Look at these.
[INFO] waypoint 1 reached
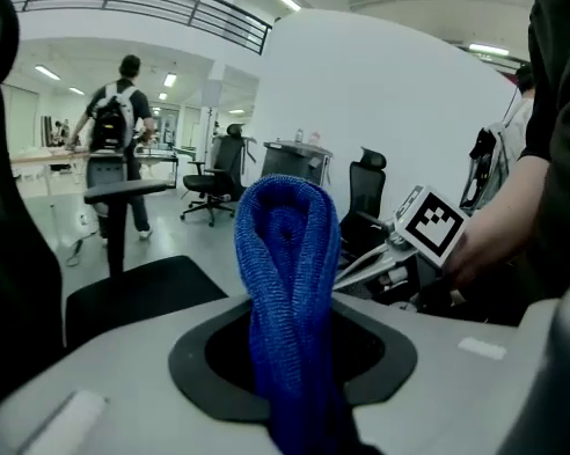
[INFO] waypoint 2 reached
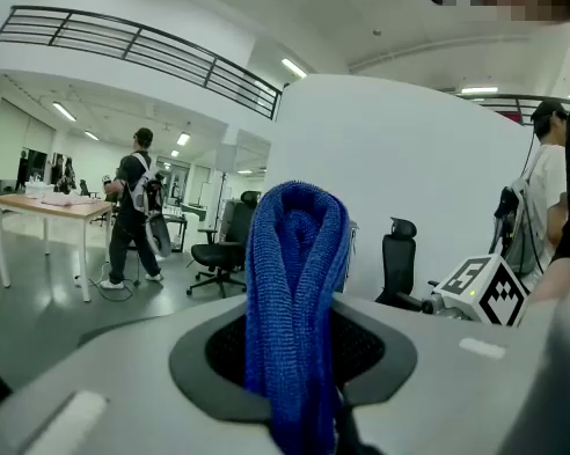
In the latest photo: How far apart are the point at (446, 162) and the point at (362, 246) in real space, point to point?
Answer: It comes to 1.18 metres.
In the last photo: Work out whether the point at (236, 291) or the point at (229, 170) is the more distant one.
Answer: Looks like the point at (229, 170).
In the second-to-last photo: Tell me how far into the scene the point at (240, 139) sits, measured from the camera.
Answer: It's roughly 1.88 metres from the lens.
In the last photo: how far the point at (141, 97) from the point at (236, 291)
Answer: That's roughly 3.20 metres.
